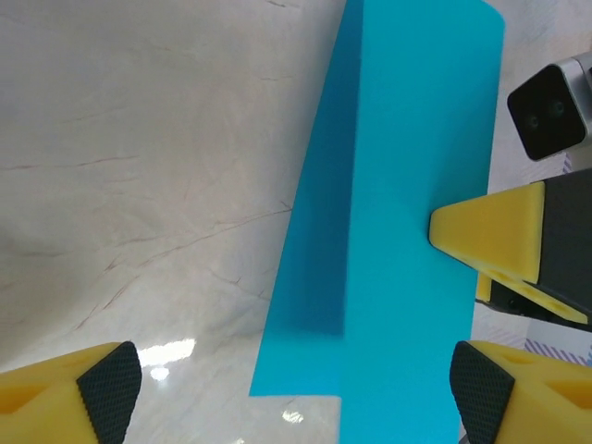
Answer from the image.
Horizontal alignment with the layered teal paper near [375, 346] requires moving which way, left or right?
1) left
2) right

2

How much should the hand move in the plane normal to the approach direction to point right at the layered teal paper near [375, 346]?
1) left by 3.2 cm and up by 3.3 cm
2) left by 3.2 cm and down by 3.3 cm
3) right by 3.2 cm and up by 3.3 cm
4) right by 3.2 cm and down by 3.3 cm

4

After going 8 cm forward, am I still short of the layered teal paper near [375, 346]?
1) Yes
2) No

2

